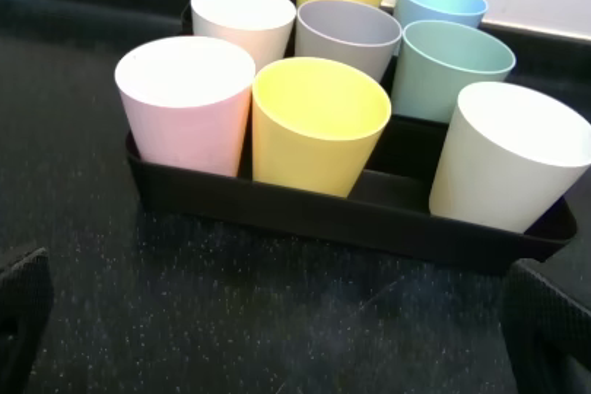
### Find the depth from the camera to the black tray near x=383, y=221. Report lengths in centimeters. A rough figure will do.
Roughly 26cm.

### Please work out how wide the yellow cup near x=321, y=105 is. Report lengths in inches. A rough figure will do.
My estimate is 3in.

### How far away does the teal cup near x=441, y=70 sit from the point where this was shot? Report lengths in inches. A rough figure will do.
Maybe 12in.

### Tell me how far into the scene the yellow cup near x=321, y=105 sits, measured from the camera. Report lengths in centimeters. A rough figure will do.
About 30cm.

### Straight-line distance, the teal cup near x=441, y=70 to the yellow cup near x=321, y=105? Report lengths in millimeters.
I get 79mm.

